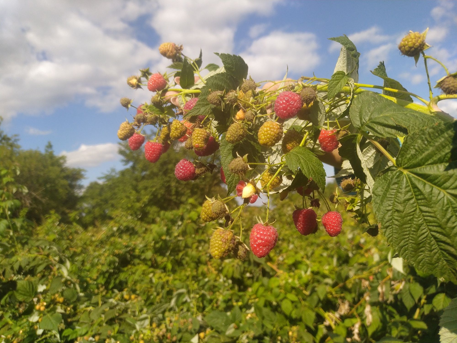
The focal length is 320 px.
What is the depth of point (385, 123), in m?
0.201
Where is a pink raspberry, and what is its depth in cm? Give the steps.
Position in the image: (287, 104)
Edges: (277, 116), (297, 93)
Apparent size = sqrt((297 - 277)^2 + (116 - 93)^2) = 30 px
Actual size: about 2.2 cm
Distance from the camera = focal length * actual size / apparent size = 320 * 2.2 / 30 = 23.5 cm
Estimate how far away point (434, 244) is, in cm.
18.7
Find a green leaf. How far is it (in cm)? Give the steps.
Position in the image: (385, 116)
Edges: (350, 109), (437, 121)
Apparent size = sqrt((437 - 350)^2 + (121 - 109)^2) = 88 px
Actual size: about 5.7 cm
Distance from the camera = focal length * actual size / apparent size = 320 * 5.7 / 88 = 20.7 cm
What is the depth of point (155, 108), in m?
0.341
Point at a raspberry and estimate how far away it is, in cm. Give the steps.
Position in the image: (262, 239)
Edges: (257, 257), (266, 226)
Apparent size = sqrt((266 - 257)^2 + (257 - 226)^2) = 32 px
Actual size: about 2.6 cm
Distance from the camera = focal length * actual size / apparent size = 320 * 2.6 / 32 = 26.0 cm
